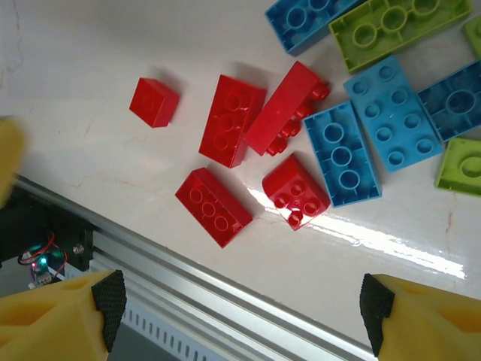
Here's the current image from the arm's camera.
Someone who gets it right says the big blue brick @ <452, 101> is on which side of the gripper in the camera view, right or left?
right
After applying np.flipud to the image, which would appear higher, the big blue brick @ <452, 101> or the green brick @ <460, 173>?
the green brick
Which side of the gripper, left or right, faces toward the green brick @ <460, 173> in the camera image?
right
